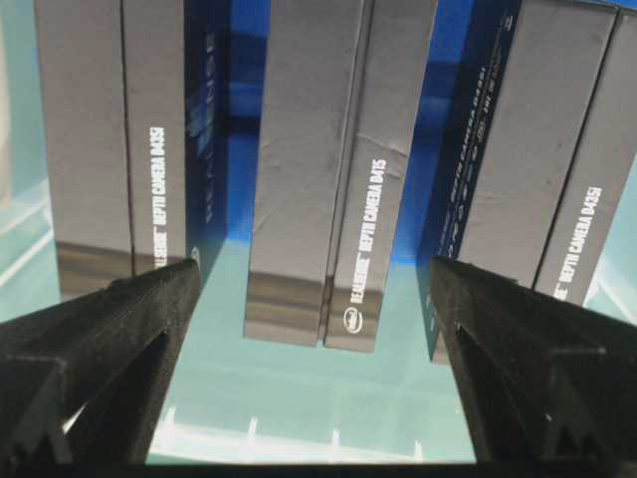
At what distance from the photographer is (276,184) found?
237 millimetres

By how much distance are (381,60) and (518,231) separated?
3.16 inches

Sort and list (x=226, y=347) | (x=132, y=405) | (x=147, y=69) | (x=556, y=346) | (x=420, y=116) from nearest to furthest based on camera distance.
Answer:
(x=556, y=346)
(x=132, y=405)
(x=147, y=69)
(x=420, y=116)
(x=226, y=347)

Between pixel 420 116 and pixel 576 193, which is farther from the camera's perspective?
pixel 420 116

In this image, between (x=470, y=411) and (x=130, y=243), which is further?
(x=130, y=243)

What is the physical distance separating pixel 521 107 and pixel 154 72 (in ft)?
0.41

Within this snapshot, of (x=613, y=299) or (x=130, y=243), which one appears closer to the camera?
(x=130, y=243)

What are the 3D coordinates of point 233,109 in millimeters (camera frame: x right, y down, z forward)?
(-40, -69, 321)

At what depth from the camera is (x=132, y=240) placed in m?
0.25

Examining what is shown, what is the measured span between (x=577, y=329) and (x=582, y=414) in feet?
0.06

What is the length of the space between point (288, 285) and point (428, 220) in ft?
0.34

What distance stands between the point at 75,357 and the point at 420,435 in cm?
35.5

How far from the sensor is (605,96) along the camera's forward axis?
21.5 centimetres

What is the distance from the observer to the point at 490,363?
12.8cm

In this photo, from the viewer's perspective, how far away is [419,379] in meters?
0.40

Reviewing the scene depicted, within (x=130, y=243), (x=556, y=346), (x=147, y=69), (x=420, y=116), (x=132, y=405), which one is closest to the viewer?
(x=556, y=346)

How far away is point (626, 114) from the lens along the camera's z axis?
0.22m

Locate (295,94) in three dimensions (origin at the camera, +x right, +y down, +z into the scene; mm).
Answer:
(-7, -53, 222)

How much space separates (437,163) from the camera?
32.4cm

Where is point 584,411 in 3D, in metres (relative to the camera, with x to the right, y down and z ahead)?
(0.035, 0.021, 0.084)

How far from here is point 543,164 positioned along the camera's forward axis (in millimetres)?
227

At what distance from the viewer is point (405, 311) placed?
374 mm

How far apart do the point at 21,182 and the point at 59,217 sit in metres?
0.06
